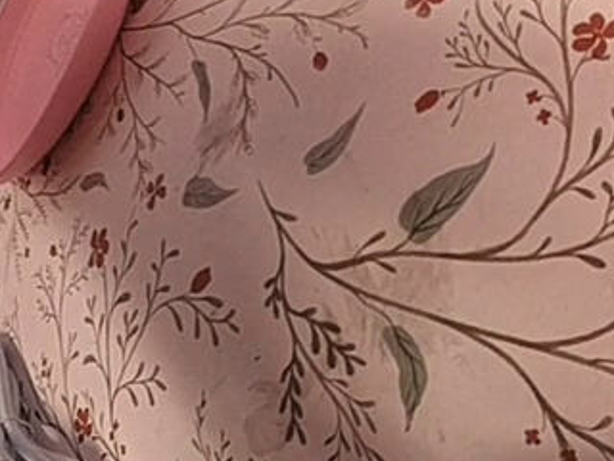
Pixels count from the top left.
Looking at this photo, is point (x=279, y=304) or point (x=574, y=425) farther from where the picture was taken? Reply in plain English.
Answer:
In terms of distance to the camera, between point (x=279, y=304) and point (x=574, y=425) the larger belongs to point (x=279, y=304).
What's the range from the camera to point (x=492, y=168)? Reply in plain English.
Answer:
From where the picture was taken, point (x=492, y=168) is about 158 mm away.
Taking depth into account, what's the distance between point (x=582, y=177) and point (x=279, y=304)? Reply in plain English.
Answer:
The distance of point (x=582, y=177) from point (x=279, y=304) is about 97 mm.
